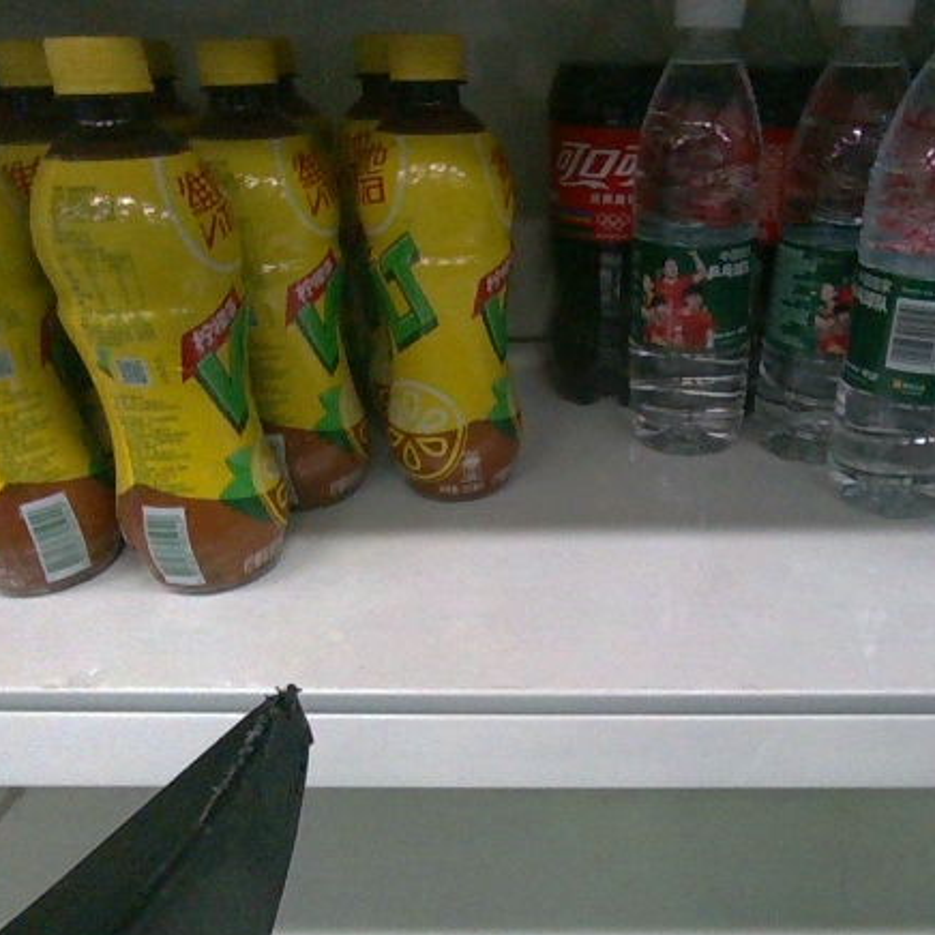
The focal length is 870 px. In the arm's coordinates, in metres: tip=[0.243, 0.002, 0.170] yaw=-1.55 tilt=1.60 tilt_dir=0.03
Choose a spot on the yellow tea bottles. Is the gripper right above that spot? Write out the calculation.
Yellow tea bottles: at (174, 365)
Going straight down, the gripper lands: below the image
Offset right in the image ≈ -0.154 m
Offset up in the image ≈ 0.223 m
Image right, in the arm's axes = (cos(yaw), sin(yaw)) = (cos(-1.55), sin(-1.55)) = (0.021, -1.000)
Image up, in the arm's axes = (-sin(yaw), cos(yaw)) = (1.000, 0.021)
Move = offset right · image right + offset up · image up = -0.154 · (0.021, -1.000) + 0.223 · (1.000, 0.021) = (0.220, 0.159) m
Goal = tip + move = (0.243, 0.002) + (0.220, 0.159) = (0.463, 0.161) m
Distance to move = √(0.220² + 0.159²) = 0.271 m
Lined up (within 0.02 m)? 0.271 ≥ 0.02, so no
